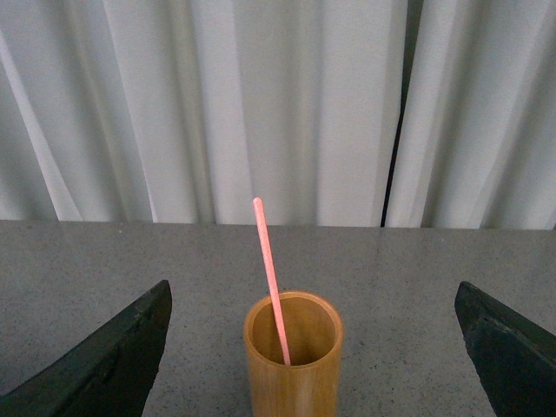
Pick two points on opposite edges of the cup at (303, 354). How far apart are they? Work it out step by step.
True size ~ 7.2 cm
Edges: (247, 354), (340, 354)
Size in the image = 340 - 247 = 93 px
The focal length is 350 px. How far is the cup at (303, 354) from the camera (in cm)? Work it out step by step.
Distance from the camera = focal length * true size / size in the image = 350 * 7.2 / 93 = 27.1 cm
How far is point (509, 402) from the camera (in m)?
0.08
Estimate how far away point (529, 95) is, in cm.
53.9
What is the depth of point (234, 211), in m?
0.66
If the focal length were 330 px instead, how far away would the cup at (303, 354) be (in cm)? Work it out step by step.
Distance from the camera = focal length * true size / size in the image = 330 * 7.2 / 93 = 25.5 cm
